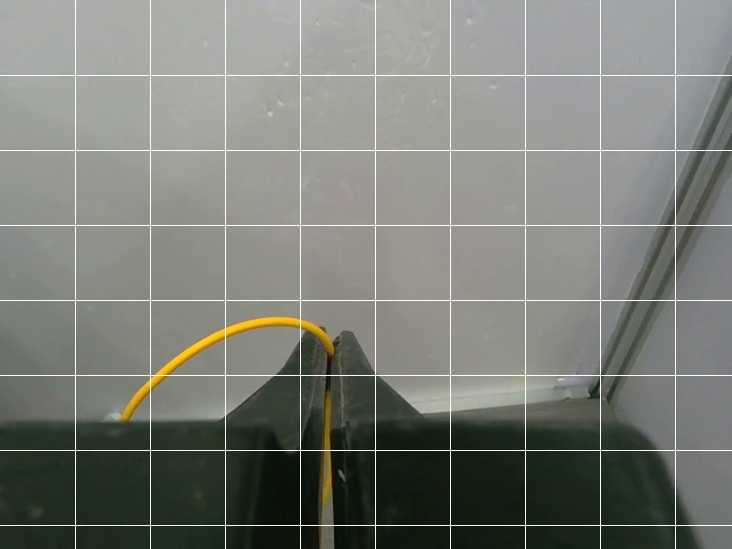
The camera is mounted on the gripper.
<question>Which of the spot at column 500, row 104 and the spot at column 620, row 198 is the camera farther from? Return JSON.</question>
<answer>{"value": "spot at column 620, row 198"}</answer>
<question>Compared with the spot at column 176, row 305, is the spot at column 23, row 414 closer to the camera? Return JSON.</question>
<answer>{"value": false}</answer>
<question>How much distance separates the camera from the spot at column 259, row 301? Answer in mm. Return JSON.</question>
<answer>{"value_mm": 611}</answer>
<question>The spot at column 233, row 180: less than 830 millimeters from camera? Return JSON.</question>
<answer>{"value": true}</answer>
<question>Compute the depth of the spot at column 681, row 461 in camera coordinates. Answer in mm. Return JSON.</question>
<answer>{"value_mm": 628}</answer>
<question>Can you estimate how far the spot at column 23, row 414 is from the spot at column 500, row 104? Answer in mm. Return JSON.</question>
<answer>{"value_mm": 766}</answer>
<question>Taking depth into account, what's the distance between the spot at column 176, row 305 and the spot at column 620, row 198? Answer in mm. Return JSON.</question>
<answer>{"value_mm": 538}</answer>
